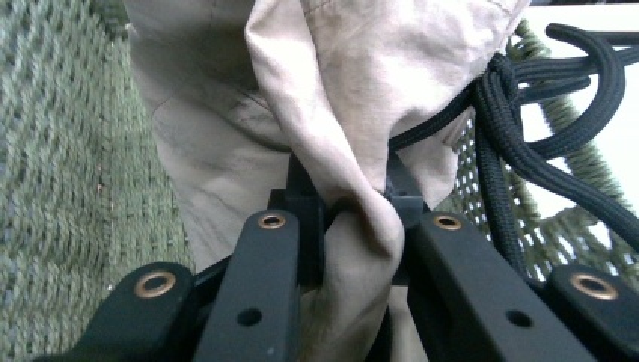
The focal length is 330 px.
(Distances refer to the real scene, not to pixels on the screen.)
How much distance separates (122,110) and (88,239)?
0.101 m

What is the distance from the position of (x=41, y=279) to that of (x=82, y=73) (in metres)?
0.138

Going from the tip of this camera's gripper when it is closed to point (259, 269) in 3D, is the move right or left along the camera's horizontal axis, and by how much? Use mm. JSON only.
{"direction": "left", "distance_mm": 21}

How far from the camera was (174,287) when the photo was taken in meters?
0.059

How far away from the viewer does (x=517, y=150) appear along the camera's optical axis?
0.090 meters

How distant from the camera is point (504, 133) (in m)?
0.091

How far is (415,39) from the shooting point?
8.3cm

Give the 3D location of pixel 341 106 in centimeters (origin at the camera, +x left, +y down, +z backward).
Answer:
(-0.6, -2.0, -8.6)

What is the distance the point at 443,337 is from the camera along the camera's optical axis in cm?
6.8

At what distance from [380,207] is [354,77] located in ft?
0.111

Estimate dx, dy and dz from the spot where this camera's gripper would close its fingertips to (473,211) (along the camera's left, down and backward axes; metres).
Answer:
(-0.101, 0.020, -0.122)

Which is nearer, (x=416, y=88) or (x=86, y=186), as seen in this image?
(x=416, y=88)

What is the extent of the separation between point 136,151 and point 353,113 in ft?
0.659

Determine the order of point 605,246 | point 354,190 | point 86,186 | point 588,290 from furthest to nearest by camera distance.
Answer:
point 86,186 → point 605,246 → point 354,190 → point 588,290

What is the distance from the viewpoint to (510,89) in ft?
0.317

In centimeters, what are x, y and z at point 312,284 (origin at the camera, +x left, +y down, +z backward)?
(0.2, 2.7, -8.6)

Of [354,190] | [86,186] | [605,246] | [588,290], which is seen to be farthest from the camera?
[86,186]

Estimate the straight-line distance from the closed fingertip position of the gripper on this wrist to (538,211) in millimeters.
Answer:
133

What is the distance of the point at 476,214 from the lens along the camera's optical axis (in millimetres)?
232

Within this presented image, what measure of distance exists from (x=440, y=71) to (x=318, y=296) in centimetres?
6.8

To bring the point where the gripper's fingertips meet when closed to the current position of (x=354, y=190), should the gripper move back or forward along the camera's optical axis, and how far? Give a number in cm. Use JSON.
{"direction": "back", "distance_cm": 3.1}

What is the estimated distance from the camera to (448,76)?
0.291 feet

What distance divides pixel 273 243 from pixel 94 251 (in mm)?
174

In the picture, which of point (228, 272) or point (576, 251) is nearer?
point (228, 272)

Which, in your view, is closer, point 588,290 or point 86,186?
point 588,290

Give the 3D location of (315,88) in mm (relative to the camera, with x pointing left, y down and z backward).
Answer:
(1, -24, -85)

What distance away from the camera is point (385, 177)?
0.287 ft
